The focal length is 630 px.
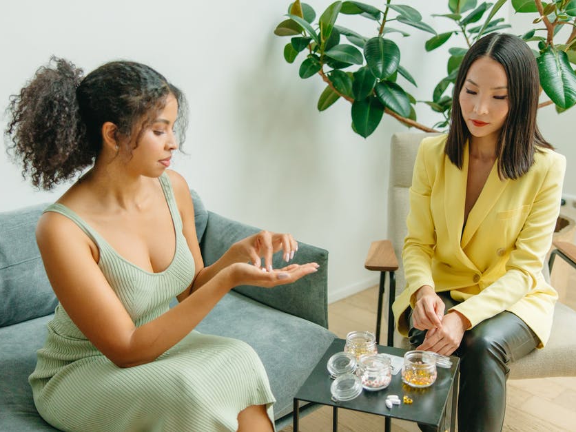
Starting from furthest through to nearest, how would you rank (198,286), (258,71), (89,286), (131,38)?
(258,71) → (131,38) → (198,286) → (89,286)

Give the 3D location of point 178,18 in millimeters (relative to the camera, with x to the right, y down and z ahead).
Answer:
(-391, -702, 2225)

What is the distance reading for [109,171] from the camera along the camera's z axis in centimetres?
142

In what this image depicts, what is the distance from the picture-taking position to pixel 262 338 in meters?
1.78

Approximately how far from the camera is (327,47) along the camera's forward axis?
8.01 ft

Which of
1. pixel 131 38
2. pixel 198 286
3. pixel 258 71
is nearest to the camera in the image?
pixel 198 286

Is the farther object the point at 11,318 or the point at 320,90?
the point at 320,90

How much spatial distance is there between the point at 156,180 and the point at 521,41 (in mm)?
1031

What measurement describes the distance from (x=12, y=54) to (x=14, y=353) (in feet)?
2.93

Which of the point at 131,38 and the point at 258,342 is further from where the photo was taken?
the point at 131,38

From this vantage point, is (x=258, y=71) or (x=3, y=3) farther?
(x=258, y=71)

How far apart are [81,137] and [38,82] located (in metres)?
0.14

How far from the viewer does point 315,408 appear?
1660 mm

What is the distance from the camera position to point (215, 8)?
91.1 inches

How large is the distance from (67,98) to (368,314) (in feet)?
6.43

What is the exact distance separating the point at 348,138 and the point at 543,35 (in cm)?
141

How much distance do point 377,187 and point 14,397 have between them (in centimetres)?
210

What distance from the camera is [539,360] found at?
169 centimetres

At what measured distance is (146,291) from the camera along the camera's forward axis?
1.42 m

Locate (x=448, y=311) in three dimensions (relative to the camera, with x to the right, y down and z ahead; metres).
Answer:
(0.44, 0.27, 1.74)

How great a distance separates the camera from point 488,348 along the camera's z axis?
1.57 metres

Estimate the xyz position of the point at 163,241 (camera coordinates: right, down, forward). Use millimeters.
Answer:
(-304, 62, 1526)

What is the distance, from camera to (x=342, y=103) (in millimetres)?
2882
